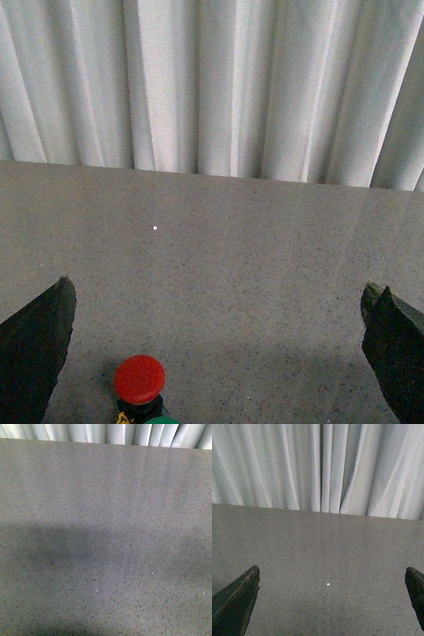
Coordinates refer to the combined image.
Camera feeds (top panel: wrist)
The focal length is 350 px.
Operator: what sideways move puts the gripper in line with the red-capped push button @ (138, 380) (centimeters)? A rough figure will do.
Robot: 4 cm to the left.
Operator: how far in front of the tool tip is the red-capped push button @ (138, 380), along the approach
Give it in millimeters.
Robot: 89 mm.
